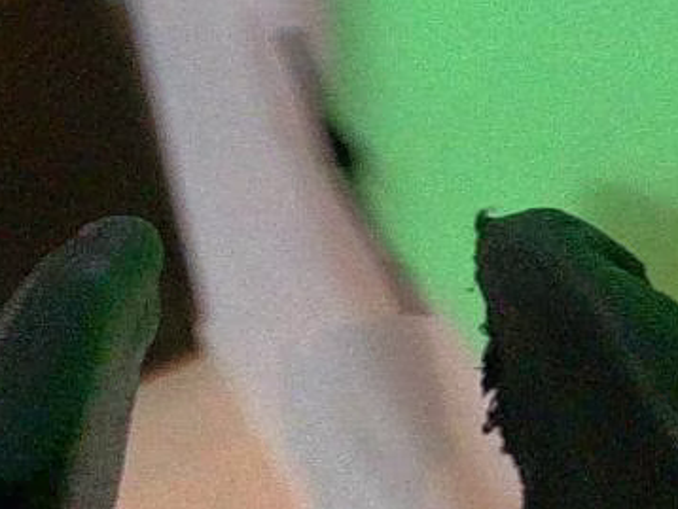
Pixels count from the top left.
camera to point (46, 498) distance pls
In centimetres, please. 6.2
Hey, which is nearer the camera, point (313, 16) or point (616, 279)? point (616, 279)
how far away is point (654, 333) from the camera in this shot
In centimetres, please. 7.4
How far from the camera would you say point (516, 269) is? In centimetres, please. 9.4
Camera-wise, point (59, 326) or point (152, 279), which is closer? point (59, 326)
